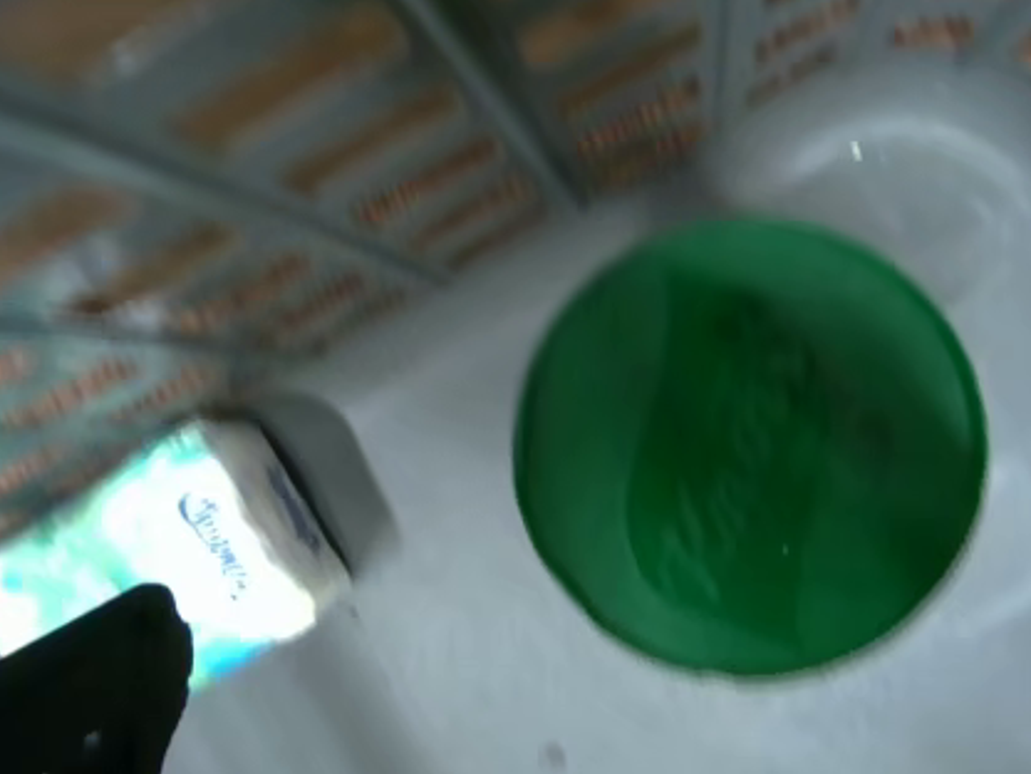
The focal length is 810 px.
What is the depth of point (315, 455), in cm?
20.4
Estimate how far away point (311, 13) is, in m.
0.077
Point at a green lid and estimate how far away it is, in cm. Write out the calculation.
Position in the image: (752, 420)
Opposite edges: (588, 610), (912, 285)
Size in the image = √((912 - 588)² + (610 - 285)²) = 459 px
True size ≈ 6.5 cm
Depth = focal length × true size / size in the image = 810 × 6.5 / 459 = 11.5 cm
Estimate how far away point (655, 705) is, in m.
0.201
